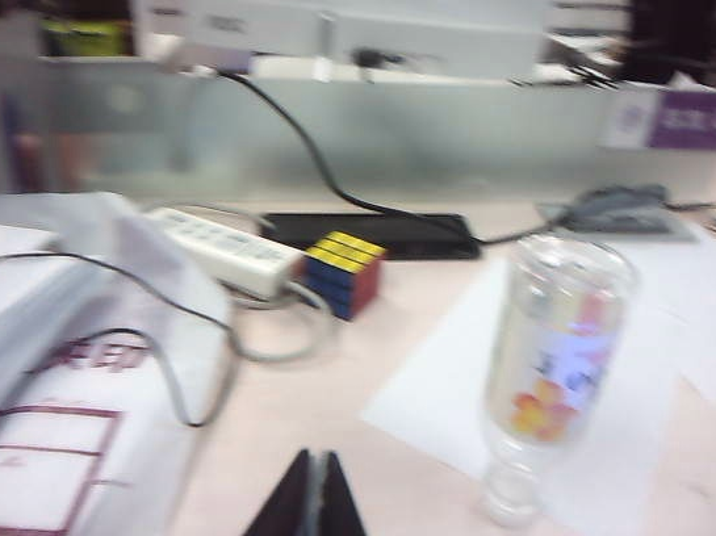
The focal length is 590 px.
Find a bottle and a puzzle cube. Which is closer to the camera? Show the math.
Bottle: pixel (551, 365), depth ≈ 31.3 cm
Puzzle cube: pixel (344, 272), depth ≈ 54.8 cm
Compare the depths: 31.3 < 54.8
Closer: bottle
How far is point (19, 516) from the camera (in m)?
0.346
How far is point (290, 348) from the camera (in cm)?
53.2
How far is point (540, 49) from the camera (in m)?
0.855
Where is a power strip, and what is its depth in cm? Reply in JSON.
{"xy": [226, 250], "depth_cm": 59.0}
